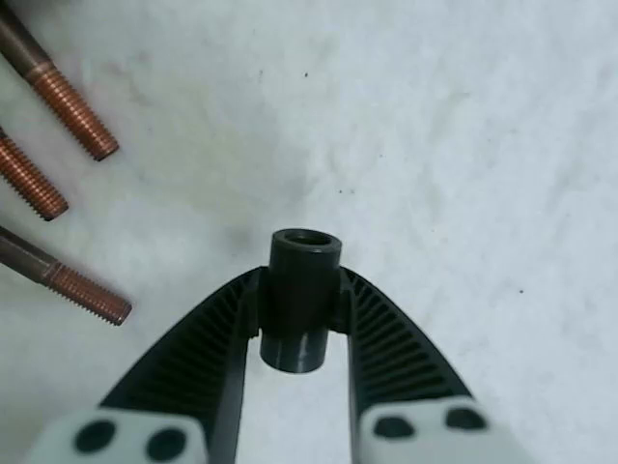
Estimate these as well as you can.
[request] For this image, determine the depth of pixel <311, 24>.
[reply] 5.3 inches
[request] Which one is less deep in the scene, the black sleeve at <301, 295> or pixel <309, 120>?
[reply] The black sleeve at <301, 295>
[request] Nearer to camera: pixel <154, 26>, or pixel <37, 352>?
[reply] Pixel <154, 26>
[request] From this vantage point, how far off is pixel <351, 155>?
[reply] 5.7 inches
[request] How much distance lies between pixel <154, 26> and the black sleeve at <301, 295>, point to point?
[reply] 3.6 inches
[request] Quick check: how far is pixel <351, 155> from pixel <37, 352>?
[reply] 5.4 inches
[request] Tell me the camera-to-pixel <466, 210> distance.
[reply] 6.0 inches
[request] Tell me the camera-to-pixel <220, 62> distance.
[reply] 5.3 inches
